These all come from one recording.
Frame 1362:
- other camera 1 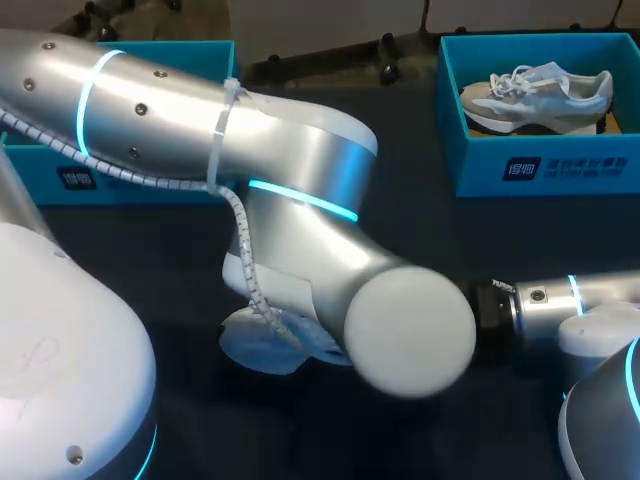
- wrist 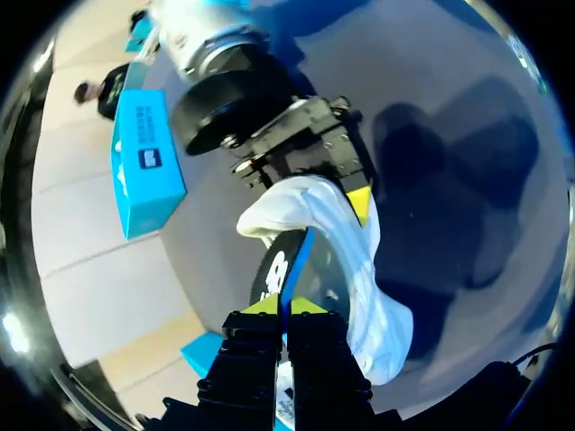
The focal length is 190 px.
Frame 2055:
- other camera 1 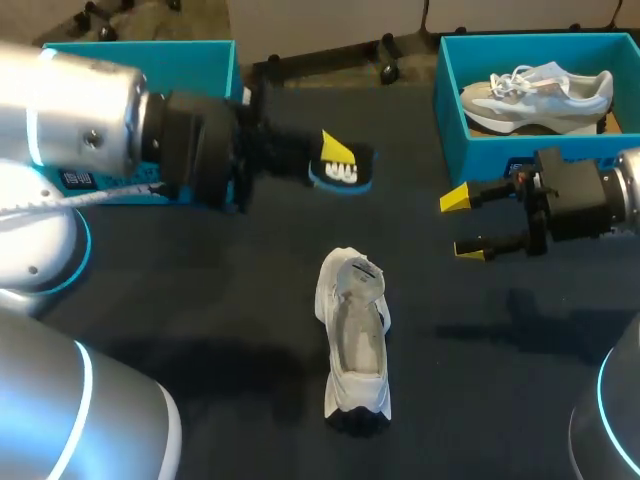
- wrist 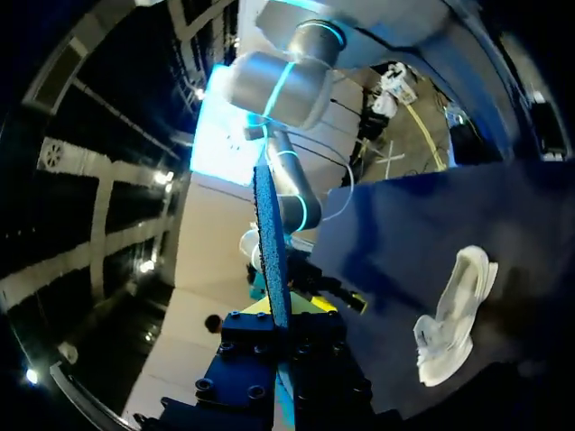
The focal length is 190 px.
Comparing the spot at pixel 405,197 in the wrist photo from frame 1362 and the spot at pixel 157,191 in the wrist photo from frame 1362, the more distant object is the spot at pixel 157,191 in the wrist photo from frame 1362.
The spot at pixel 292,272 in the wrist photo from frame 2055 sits 35.7 cm from the camera.
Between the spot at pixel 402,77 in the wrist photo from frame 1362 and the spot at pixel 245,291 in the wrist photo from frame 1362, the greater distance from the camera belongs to the spot at pixel 245,291 in the wrist photo from frame 1362.
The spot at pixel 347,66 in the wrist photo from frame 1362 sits 15.6 cm from the camera.
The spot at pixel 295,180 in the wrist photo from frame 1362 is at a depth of 14.1 cm.
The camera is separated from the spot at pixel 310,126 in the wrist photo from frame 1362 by 12.7 cm.
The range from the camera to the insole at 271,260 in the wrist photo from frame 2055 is 7.4 cm.
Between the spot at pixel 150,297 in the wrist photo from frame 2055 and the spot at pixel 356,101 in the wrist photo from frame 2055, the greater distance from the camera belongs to the spot at pixel 150,297 in the wrist photo from frame 2055.
